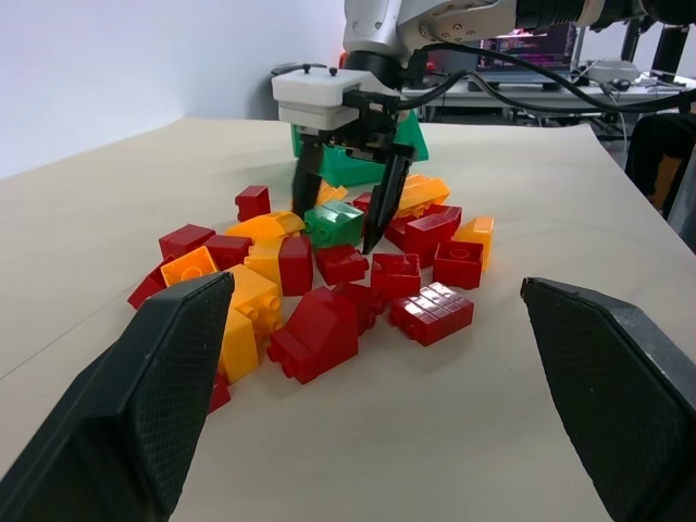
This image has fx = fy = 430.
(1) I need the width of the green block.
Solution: 1.6 inches
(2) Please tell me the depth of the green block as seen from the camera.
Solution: 12.0 inches
